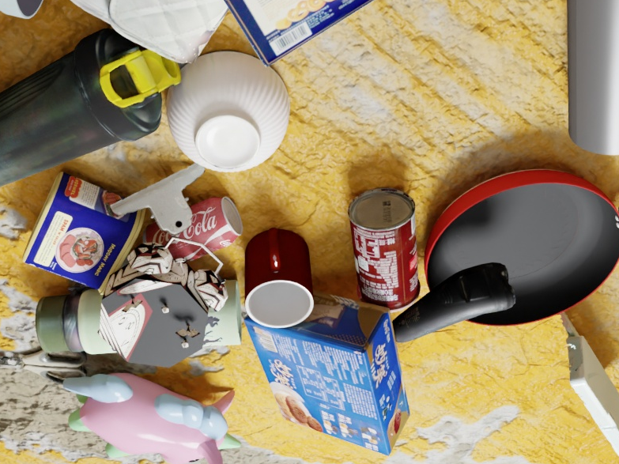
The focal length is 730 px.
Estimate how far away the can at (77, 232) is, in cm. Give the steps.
Endpoints: (39, 214), (129, 252)
Actual size ≈ 10.2 cm
Size in the image = √((129 - 39)² + (252 - 214)²) = 98 px
Distance from the camera = focal length × actual size / size in the image = 730 × 10.2 / 98 = 76.0 cm
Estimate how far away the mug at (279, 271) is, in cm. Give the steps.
Endpoints: (278, 228), (278, 328)
Actual size ≈ 10.7 cm
Size in the image = 328 - 228 = 100 px
Distance from the camera = focal length × actual size / size in the image = 730 × 10.7 / 100 = 78.1 cm
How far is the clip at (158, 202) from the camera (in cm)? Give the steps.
Endpoints: (112, 212), (204, 167)
Actual size ≈ 10.1 cm
Size in the image = √((204 - 112)² + (212 - 167)²) = 102 px
Distance from the camera = focal length × actual size / size in the image = 730 × 10.1 / 102 = 72.3 cm
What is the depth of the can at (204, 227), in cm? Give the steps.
Endpoints: (143, 242), (233, 202)
Actual size ≈ 10.4 cm
Size in the image = √((233 - 143)² + (242 - 202)²) = 98 px
Distance from the camera = focal length × actual size / size in the image = 730 × 10.4 / 98 = 77.5 cm
